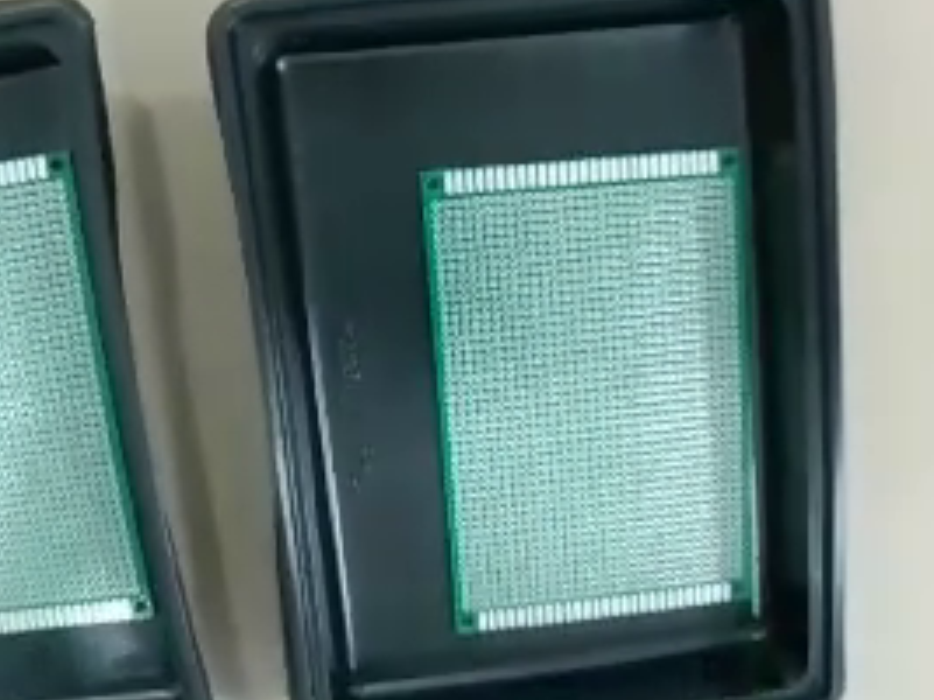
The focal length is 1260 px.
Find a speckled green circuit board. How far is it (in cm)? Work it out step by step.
Position in the image: (589, 397)
Edge pixels: (578, 158), (614, 616)
Apparent size = √((614 - 578)² + (616 - 158)²) = 459 px
Actual size ≈ 12.0 cm
Distance = focal length · actual size / apparent size = 1260 · 12.0 / 459 = 32.9 cm
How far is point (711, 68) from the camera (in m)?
0.295
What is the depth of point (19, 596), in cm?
31.9
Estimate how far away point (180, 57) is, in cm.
29.2
